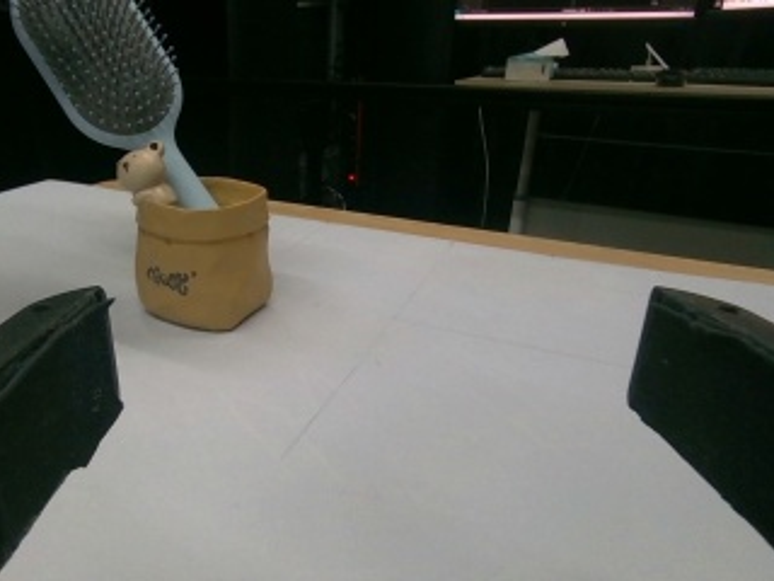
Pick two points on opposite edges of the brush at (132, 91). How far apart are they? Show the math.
Real size ≈ 6.5 cm
Opposite edges: (79, 126), (173, 65)
Size in the image = √((173 − 79)² + (126 − 65)²) = 112 px
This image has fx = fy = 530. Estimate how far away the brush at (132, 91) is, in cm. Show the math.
Depth = focal length × real size ÷ size in the image = 530 × 6.5 ÷ 112 = 30.8 cm
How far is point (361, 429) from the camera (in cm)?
23.7
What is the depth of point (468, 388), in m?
0.263
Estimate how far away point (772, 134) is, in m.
1.331
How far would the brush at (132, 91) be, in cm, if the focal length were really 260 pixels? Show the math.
Depth = focal length × real size ÷ size in the image = 260 × 6.5 ÷ 112 = 15.1 cm
